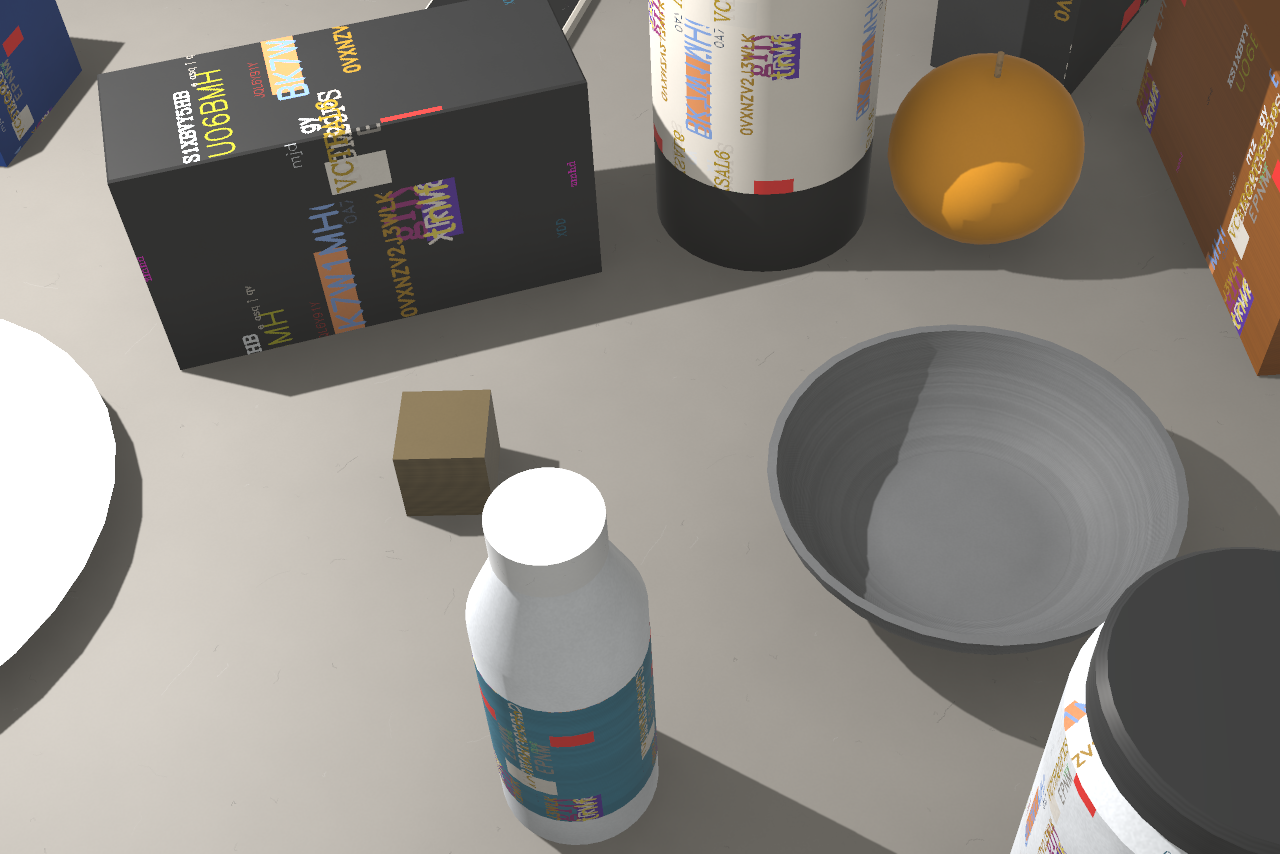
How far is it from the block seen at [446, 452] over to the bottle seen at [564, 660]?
14.8 centimeters
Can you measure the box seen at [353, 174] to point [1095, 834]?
34.6 centimeters
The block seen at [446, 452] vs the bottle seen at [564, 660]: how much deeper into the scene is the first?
13.1 centimeters
